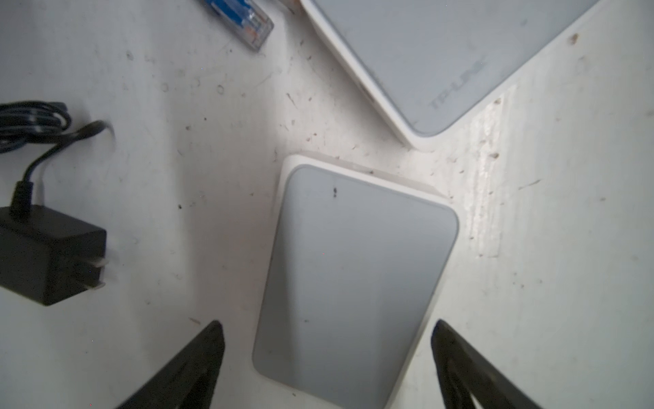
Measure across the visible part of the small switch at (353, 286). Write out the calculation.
Actual size ≈ 6.7 cm
Edge pixels: (269, 262), (432, 310)
Apparent size = √((432 - 269)² + (310 - 262)²) = 170 px
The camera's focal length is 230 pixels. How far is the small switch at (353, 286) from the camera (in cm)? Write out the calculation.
Depth = focal length × actual size / apparent size = 230 × 6.7 / 170 = 9.1 cm
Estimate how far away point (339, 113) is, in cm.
9.9
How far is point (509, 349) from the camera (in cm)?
11.0
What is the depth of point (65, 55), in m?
0.116
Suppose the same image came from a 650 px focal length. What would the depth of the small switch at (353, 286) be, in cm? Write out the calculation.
Depth = focal length × actual size / apparent size = 650 × 6.7 / 170 = 25.6 cm
